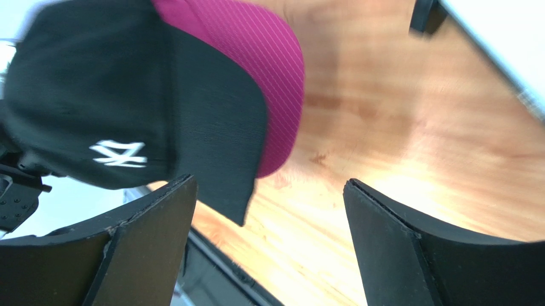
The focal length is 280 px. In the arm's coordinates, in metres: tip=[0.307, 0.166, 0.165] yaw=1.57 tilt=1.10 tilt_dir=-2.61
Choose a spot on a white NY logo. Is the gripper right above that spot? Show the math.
White NY logo: at (116, 160)
Going straight down, the gripper lands at: (385, 169)
Error right in the picture ≈ -0.133 m
Error up in the picture ≈ 0.012 m
Picture right, in the arm's axes = (cos(yaw), sin(yaw)) = (cos(1.57), sin(1.57)) = (0.001, 1.000)
Picture up, in the arm's axes = (-sin(yaw), cos(yaw)) = (-1.000, 0.001)
Move = error right * picture right + error up * picture up = -0.133 * (0.001, 1.000) + 0.012 * (-1.000, 0.001) = (-0.012, -0.133) m
New position = tip + move = (0.307, 0.166) + (-0.012, -0.133) = (0.295, 0.033) m
Distance to move = sqrt((-0.012)^2 + (-0.133)^2) = 0.134 m
Lined up (within 0.02 m)? 0.134 >= 0.02, so no
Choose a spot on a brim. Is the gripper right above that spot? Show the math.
Brim: at (233, 24)
Going straight down, the gripper lands at: (385, 169)
Error right in the picture ≈ -0.082 m
Error up in the picture ≈ 0.127 m
Picture right, in the arm's axes = (cos(yaw), sin(yaw)) = (cos(1.57), sin(1.57)) = (0.001, 1.000)
Picture up, in the arm's axes = (-sin(yaw), cos(yaw)) = (-1.000, 0.001)
Move = error right * picture right + error up * picture up = -0.082 * (0.001, 1.000) + 0.127 * (-1.000, 0.001) = (-0.127, -0.082) m
New position = tip + move = (0.307, 0.166) + (-0.127, -0.082) = (0.180, 0.084) m
Distance to move = sqrt((-0.127)^2 + (-0.082)^2) = 0.151 m
Lined up (within 0.02 m)? 0.151 >= 0.02, so no
